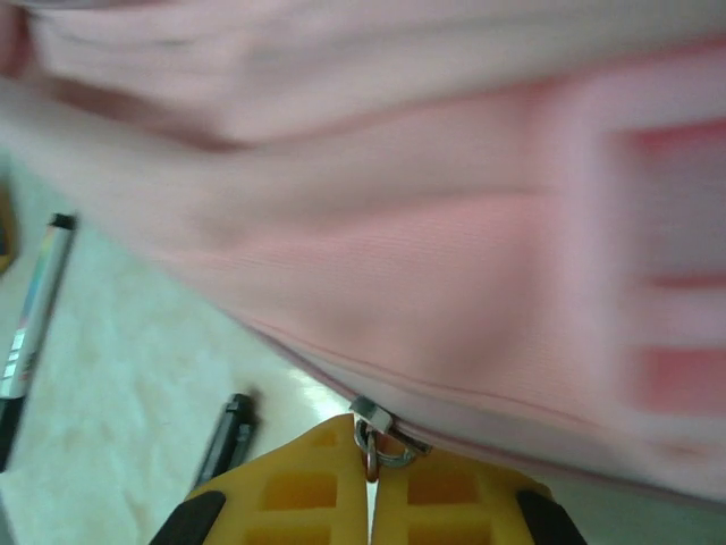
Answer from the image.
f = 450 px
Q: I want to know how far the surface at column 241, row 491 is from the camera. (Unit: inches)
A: 2.5 in
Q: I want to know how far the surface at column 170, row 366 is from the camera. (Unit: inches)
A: 7.3 in
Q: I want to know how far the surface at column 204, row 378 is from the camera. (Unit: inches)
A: 6.9 in
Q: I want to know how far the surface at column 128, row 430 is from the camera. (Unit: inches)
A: 7.6 in
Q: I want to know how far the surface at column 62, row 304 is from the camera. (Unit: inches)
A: 9.2 in
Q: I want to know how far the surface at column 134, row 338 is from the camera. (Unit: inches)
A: 7.9 in
